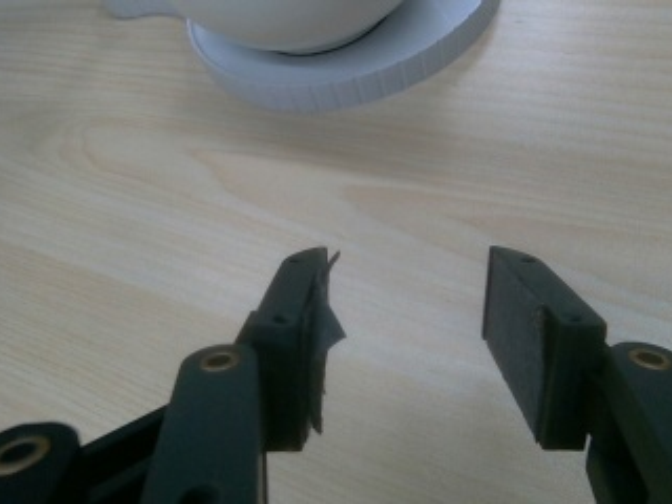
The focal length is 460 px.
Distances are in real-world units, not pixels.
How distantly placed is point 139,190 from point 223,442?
187 mm

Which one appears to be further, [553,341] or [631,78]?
[631,78]

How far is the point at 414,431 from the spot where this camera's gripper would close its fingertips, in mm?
53

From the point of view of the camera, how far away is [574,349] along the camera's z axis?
0.229ft

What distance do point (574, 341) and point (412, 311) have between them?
8.6 cm

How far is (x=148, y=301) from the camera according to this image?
0.186 m

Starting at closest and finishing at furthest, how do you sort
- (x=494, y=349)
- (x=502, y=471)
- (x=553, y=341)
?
(x=553, y=341), (x=494, y=349), (x=502, y=471)

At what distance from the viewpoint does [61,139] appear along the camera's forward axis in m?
0.250

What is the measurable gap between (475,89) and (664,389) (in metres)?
0.163

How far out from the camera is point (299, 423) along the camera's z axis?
0.076 m

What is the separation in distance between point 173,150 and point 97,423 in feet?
0.407

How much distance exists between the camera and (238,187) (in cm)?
20.2

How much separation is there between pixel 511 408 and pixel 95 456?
111 millimetres

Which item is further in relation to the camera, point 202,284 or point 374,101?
point 374,101

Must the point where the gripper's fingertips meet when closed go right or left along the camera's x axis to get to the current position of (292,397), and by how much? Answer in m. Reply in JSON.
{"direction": "left", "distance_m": 0.023}

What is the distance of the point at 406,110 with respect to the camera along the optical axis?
0.199 m

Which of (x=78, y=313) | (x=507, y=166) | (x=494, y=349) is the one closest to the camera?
(x=494, y=349)

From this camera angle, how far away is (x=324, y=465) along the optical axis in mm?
139

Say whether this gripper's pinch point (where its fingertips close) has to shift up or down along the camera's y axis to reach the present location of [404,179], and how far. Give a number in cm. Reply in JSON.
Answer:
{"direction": "up", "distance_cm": 3.8}

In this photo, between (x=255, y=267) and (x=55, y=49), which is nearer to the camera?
(x=255, y=267)

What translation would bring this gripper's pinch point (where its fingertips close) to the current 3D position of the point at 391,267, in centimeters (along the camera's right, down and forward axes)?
(0.4, -0.3, 5.3)

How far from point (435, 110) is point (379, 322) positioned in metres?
0.098

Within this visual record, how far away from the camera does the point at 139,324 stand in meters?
0.182

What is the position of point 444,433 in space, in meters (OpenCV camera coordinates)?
(0.033, 0.054, 0.134)

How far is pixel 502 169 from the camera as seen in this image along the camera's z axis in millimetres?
172

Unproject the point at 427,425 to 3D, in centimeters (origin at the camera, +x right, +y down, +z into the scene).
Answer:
(2.8, 5.3, 13.7)

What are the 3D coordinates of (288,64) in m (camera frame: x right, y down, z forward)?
(-0.021, -0.086, 0.210)
